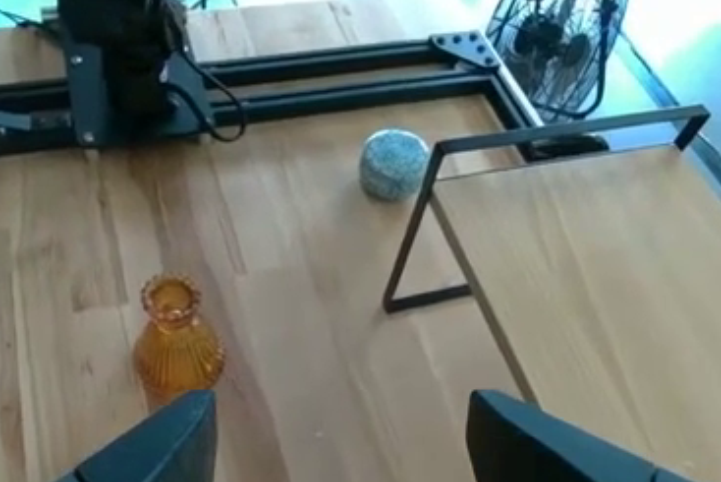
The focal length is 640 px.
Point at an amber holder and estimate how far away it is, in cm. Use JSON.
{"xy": [173, 335], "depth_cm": 44.4}
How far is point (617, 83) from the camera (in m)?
2.040
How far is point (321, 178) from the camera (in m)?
0.602
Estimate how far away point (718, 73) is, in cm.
211.4
